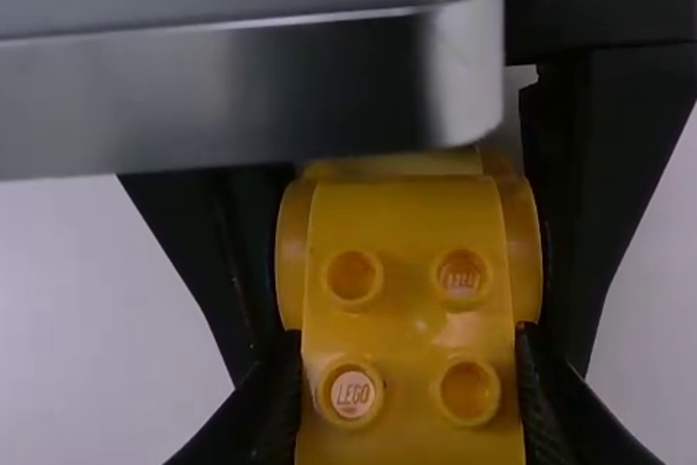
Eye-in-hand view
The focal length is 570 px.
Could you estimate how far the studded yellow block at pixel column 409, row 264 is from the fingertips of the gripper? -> 0.7 inches
